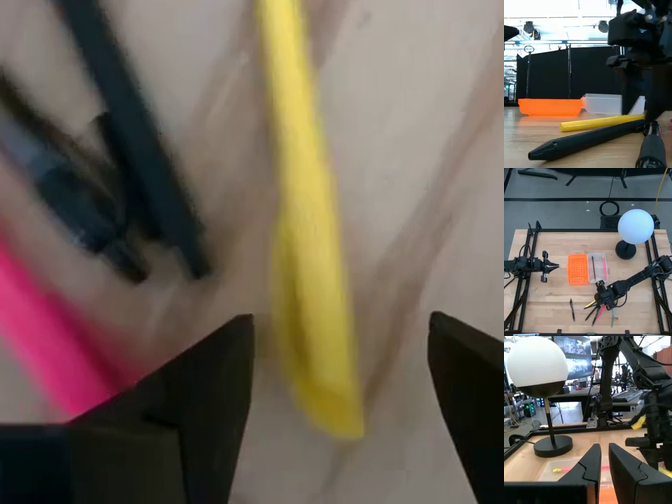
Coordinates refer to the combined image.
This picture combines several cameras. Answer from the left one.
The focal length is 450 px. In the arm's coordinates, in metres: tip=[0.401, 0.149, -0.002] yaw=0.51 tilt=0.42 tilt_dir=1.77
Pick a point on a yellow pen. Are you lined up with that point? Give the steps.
Yellow pen: at (301, 223)
Spot straight below the gripper: (340, 330)
Gap right in the image: about -0.011 m
Gap up in the image: about 0.024 m
Image right, in the arm's axes = (cos(yaw), sin(yaw)) = (cos(0.51), sin(0.51)) = (0.873, 0.488)
Image up, in the arm's axes = (-sin(yaw), cos(yaw)) = (-0.488, 0.873)
Move = gap right * image right + gap up * image up = -0.011 * (0.873, 0.488) + 0.024 * (-0.488, 0.873) = (-0.021, 0.016) m
New position = tip + move = (0.401, 0.149) + (-0.021, 0.016) = (0.380, 0.165) m
Distance to move = sqrt((-0.021)^2 + 0.016^2) = 0.026 m
Lined up (within 0.02 m)? 0.026 >= 0.02, so no
